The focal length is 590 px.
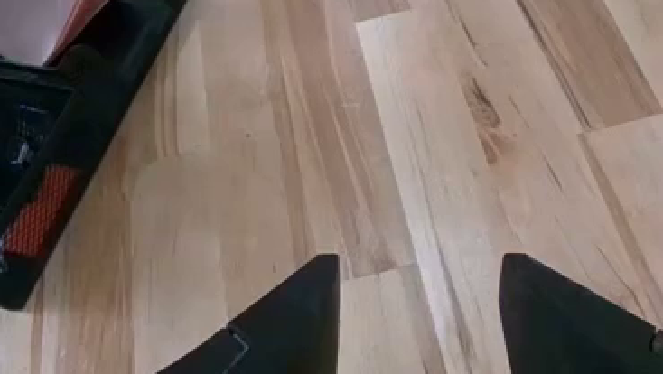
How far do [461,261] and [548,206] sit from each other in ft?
0.15

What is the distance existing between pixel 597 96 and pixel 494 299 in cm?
11.5

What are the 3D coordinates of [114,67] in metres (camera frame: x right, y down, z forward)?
(-0.117, -0.065, 0.327)

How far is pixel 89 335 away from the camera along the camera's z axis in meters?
0.28

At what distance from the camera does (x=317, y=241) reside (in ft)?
0.90

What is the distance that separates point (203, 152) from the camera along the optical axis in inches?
12.13

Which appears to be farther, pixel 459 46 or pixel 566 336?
pixel 459 46

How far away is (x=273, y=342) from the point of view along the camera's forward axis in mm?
71

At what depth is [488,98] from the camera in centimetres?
28.8

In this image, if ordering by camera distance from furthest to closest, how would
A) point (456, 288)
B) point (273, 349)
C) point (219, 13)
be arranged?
point (219, 13) > point (456, 288) > point (273, 349)

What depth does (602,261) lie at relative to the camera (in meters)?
0.24

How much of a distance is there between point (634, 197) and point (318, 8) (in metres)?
0.20

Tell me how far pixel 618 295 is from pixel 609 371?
0.636 ft

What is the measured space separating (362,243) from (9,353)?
0.557 ft

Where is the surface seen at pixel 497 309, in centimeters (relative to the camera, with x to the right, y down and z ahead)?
(7.1, 5.2, 24.3)

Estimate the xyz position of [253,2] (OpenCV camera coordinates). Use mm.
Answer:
(-45, -108, 348)

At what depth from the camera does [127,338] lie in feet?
0.89

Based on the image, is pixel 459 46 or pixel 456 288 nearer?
pixel 456 288

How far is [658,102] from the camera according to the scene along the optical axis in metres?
0.27

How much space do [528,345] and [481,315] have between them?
0.532ft

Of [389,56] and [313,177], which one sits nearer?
[313,177]

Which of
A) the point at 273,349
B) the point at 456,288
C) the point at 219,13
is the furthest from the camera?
the point at 219,13

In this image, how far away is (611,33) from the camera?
291mm
